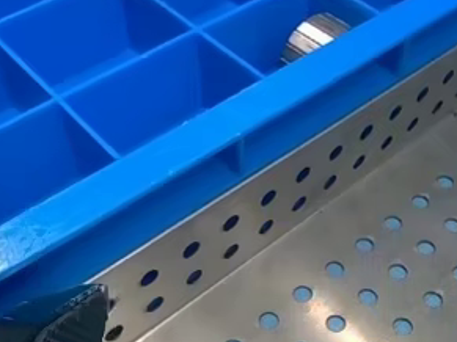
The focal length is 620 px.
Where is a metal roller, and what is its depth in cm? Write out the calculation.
Position in the image: (319, 29)
Edge pixels: (285, 48), (340, 19)
Span in the image = sqrt((340 - 285)**2 + (48 - 19)**2) = 62 px
True span ~ 2.6 cm
Distance from the camera = focal length * true span / span in the image = 620 * 2.6 / 62 = 26.0 cm
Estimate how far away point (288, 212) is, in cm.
22.7
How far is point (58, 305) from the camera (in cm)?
8.8
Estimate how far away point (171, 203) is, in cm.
18.6
